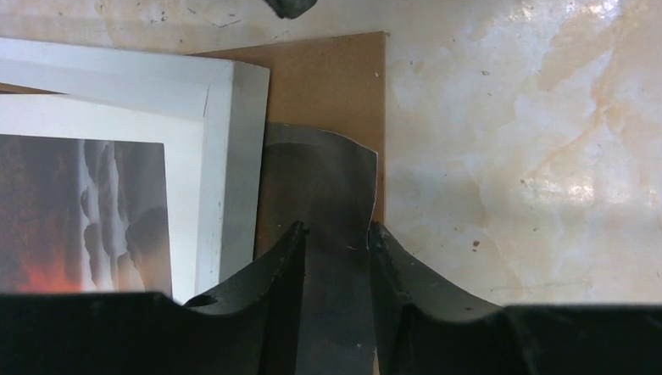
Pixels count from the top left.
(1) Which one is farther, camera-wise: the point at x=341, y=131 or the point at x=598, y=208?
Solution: The point at x=341, y=131, it's more distant.
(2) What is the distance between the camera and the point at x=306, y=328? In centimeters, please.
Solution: The depth is 17.6 centimetres.
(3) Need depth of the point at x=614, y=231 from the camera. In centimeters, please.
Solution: 12.4 centimetres or so.
